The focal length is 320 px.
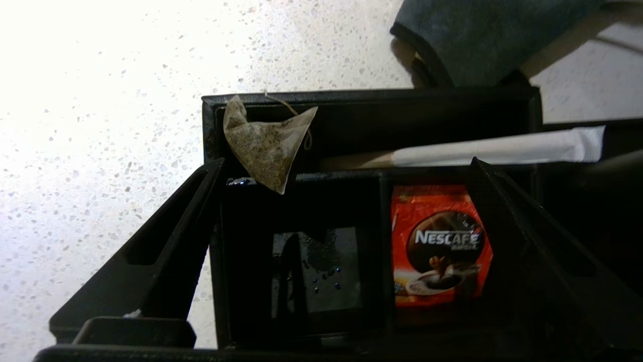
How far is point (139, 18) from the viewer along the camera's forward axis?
24.9 cm

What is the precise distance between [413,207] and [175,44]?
212 millimetres

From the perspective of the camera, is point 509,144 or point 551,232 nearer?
point 551,232

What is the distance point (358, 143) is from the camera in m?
0.185

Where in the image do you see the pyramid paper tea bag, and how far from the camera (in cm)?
[263, 143], 13.4 cm

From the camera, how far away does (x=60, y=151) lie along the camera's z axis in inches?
8.88

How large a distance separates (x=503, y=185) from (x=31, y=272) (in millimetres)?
273

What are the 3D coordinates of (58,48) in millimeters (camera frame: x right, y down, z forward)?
(-196, -100, 241)

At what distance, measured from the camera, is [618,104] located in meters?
0.261

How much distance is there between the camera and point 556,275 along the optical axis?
0.073m

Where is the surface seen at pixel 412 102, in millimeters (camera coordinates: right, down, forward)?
(42, -37, 152)

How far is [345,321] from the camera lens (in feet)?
0.651

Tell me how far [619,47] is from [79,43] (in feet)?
1.414

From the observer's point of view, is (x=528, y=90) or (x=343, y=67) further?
(x=343, y=67)

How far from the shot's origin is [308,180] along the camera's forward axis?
5.82 inches

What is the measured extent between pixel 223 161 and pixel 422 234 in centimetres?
11.4

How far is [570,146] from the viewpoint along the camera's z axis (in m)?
0.144

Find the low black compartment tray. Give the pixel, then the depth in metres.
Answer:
[371,107], 0.152 metres

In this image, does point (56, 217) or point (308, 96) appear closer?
point (308, 96)
